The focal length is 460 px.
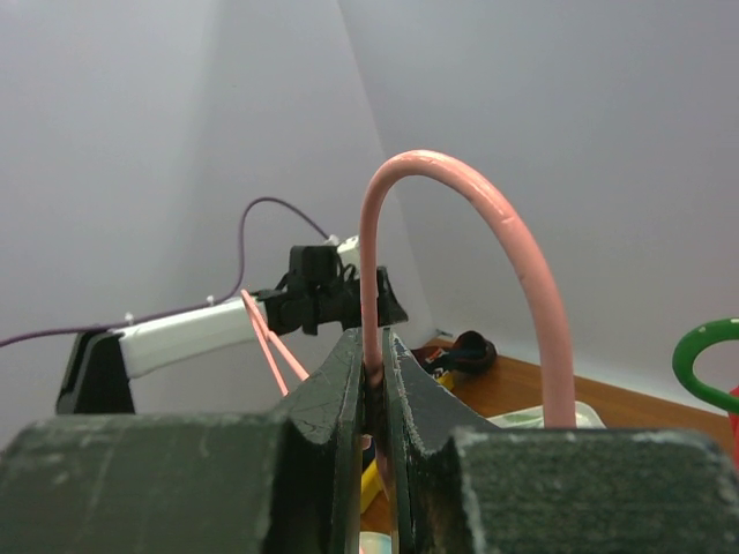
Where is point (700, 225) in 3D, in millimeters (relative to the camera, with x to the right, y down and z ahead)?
(454, -82, 633)

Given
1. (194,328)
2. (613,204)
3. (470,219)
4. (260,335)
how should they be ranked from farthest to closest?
(470,219), (613,204), (260,335), (194,328)

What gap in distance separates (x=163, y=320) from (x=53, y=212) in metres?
0.336

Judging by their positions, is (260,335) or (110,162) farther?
(110,162)

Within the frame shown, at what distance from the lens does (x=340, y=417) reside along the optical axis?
0.077m

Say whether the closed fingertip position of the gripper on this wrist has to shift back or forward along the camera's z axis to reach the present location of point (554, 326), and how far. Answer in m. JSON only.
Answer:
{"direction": "back", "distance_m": 0.068}

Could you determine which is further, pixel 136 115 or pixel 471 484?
pixel 136 115

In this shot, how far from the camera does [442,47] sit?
0.808m

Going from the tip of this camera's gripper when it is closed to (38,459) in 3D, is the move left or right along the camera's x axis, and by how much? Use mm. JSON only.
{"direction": "left", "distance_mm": 23}

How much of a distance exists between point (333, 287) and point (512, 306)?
0.466m

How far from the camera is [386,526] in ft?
2.289

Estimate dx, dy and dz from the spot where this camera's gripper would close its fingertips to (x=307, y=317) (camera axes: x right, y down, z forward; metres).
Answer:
(-0.099, 0.030, 0.493)

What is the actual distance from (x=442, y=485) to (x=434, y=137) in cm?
94.6

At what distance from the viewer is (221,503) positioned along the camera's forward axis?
0.030 meters

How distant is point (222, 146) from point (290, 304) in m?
0.391

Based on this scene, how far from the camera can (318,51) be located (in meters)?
0.928

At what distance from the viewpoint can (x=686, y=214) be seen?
0.640 m

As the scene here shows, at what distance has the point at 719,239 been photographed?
62.3 centimetres

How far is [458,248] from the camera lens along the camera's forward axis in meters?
1.019

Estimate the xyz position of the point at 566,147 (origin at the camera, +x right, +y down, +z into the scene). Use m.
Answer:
(0.302, -0.220, 0.726)

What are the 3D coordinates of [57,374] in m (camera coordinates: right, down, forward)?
(-0.516, 0.145, 0.721)

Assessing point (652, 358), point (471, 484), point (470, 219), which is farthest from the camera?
point (470, 219)

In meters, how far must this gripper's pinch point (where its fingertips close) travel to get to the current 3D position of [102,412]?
0.438

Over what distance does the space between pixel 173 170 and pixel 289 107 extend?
0.862 ft

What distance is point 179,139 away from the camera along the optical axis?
0.792m

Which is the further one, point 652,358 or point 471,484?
point 652,358

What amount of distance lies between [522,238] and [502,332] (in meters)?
0.997
